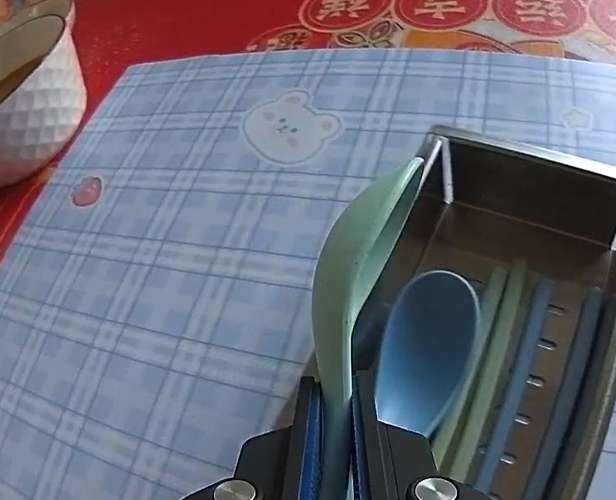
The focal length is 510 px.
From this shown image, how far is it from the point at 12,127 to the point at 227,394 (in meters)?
0.236

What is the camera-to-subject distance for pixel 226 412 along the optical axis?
20.3 centimetres

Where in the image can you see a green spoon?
(355, 261)

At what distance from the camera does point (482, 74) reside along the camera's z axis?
280 millimetres

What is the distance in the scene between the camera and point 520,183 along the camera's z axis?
0.659 feet

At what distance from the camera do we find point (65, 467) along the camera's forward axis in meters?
0.206

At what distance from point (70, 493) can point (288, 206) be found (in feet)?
0.577

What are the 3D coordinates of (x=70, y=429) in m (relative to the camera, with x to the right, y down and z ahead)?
(-0.115, 0.084, 0.217)

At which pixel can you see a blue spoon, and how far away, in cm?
[429, 340], 17.6 cm

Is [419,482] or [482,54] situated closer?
[419,482]

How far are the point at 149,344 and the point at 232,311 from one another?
1.74 inches

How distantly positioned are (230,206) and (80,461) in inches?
5.90

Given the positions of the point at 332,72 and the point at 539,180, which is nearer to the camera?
the point at 539,180

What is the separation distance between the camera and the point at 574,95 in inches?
9.97

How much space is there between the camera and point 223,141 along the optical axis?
301 mm

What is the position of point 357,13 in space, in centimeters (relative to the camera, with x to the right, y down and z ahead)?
(3.5, -17.6, 35.2)

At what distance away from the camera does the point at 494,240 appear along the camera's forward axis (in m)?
0.215

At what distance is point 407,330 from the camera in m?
0.178

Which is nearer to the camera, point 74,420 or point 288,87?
point 74,420

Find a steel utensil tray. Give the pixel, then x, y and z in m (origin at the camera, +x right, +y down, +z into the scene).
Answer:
(541, 211), at (0.101, -0.017, 0.205)
